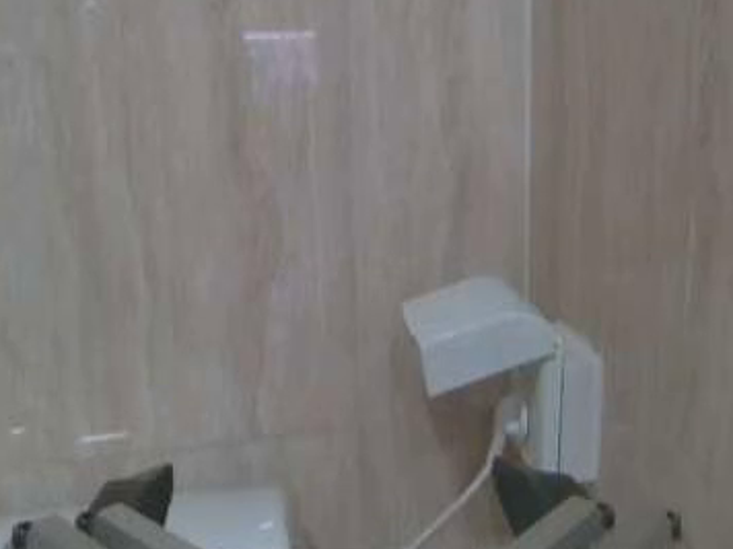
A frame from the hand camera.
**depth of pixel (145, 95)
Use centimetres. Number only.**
61.5

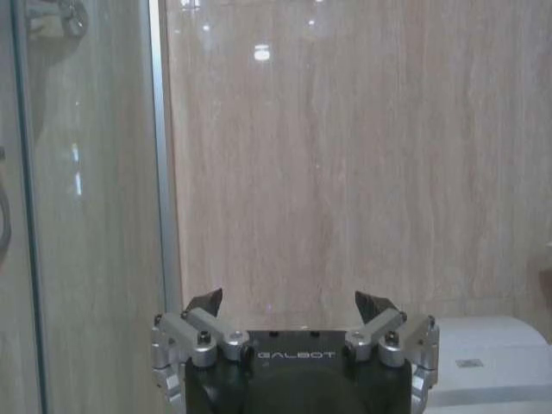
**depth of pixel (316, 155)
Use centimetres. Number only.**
71.8

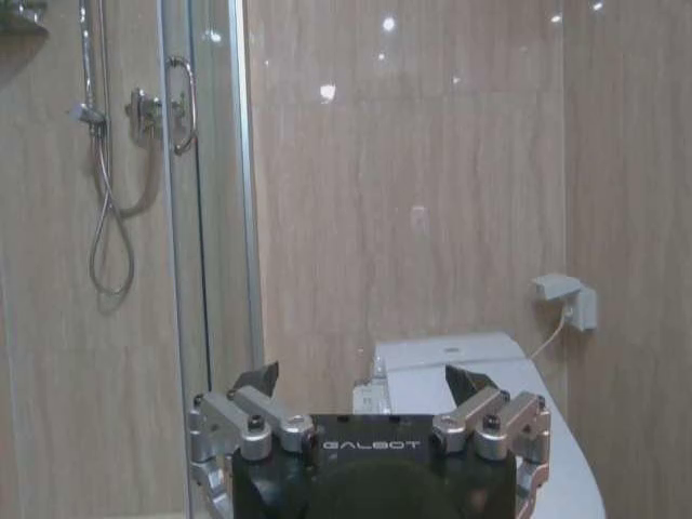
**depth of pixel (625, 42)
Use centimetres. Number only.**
94.8

